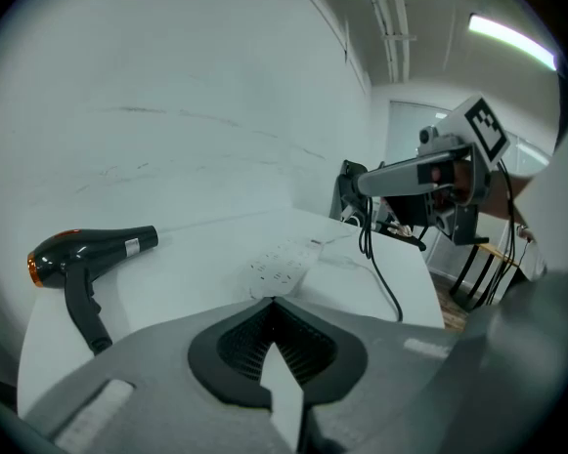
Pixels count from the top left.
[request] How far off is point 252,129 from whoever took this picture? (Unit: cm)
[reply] 44.1 cm from the camera.
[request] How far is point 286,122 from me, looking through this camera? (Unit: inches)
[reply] It's roughly 21.9 in from the lens.
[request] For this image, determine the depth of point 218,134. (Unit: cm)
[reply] It's roughly 35.8 cm from the lens.
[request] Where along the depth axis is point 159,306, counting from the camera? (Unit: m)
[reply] The depth is 0.139 m.
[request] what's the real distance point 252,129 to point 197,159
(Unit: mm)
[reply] Somewhere around 222 mm.
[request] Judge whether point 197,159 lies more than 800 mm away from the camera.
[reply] No
